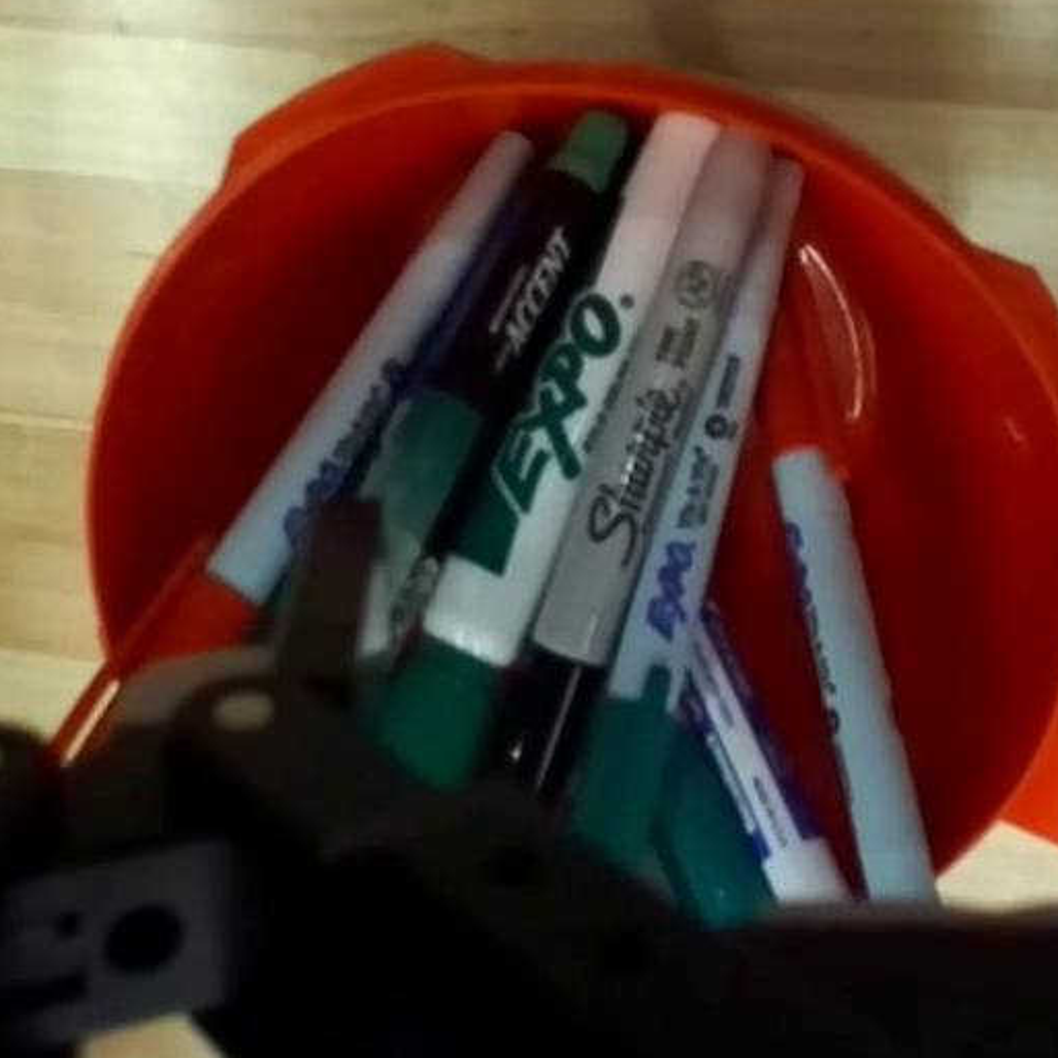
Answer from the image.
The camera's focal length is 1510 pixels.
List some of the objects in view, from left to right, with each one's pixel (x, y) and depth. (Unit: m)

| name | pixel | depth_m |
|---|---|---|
| marker | [349, 411] | 0.226 |
| marker | [475, 619] | 0.220 |
| marker | [475, 370] | 0.227 |
| marker | [553, 689] | 0.218 |
| marker | [632, 735] | 0.214 |
| marker | [706, 854] | 0.213 |
| marker | [792, 854] | 0.209 |
| marker | [887, 834] | 0.202 |

